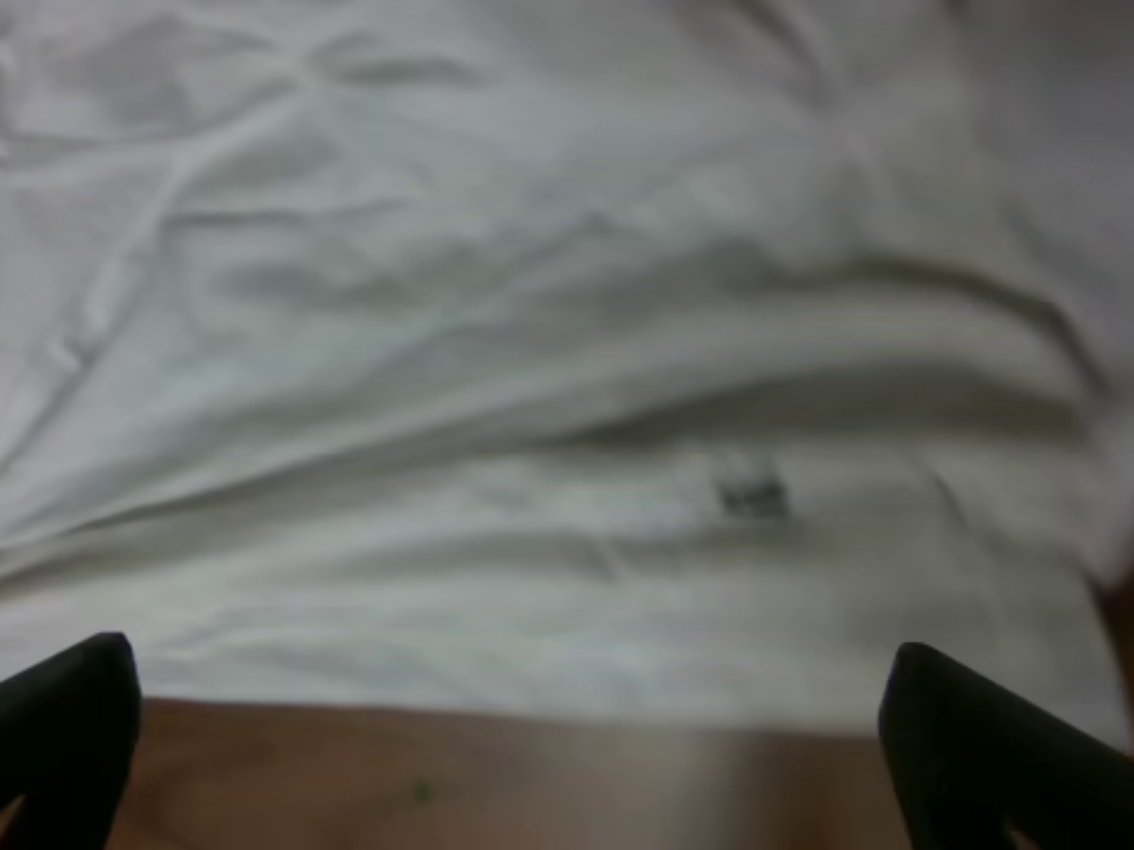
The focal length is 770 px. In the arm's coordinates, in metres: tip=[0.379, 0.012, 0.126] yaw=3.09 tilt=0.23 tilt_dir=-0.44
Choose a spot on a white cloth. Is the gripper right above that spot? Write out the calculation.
White cloth: pixel (568, 357)
Where the gripper would land: (611, 396)
Offset right in the image ≈ -0.012 m
Offset up in the image ≈ 0.009 m
Image right, in the arm's axes = (cos(yaw), sin(yaw)) = (cos(3.09), sin(3.09)) = (-0.999, 0.052)
Image up, in the arm's axes = (-sin(yaw), cos(yaw)) = (-0.052, -0.999)
Move = offset right * image right + offset up * image up = -0.012 * (-0.999, 0.052) + 0.009 * (-0.052, -0.999) = (0.012, -0.010) m
New position = tip + move = (0.379, 0.012) + (0.012, -0.010) = (0.391, 0.002) m
Length of the move = sqrt(0.012^2 + (-0.010)^2) = 0.016 m
Lined up (within 0.02 m)? 0.016 < 0.02, so yes
